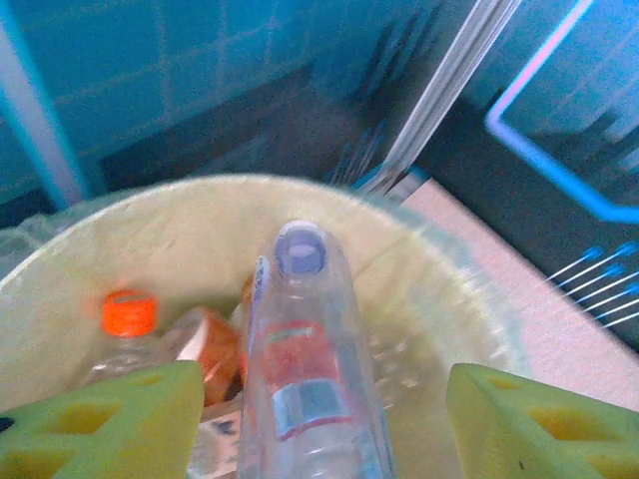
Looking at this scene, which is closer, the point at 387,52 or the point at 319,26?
the point at 319,26

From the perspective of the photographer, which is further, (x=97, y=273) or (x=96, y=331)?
(x=96, y=331)

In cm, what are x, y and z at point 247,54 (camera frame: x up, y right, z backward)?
(11.3, -4.4, -23.7)

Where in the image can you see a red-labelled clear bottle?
(310,369)

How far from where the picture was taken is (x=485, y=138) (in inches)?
23.17

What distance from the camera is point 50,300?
0.191 meters

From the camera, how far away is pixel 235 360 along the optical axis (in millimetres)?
277

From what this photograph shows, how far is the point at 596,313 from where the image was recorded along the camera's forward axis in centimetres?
62.0

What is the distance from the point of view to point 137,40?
0.176 meters

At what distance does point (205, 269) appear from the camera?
0.275m

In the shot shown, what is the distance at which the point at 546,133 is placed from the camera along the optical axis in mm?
526

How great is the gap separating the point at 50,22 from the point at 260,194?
0.123 m

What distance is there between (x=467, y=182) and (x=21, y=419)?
2.200ft

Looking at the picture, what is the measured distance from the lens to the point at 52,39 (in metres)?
0.149

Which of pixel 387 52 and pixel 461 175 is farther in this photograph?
pixel 461 175

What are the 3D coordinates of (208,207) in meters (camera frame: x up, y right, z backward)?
(0.019, -0.066, -0.231)

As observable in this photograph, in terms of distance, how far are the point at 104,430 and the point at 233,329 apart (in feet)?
0.774
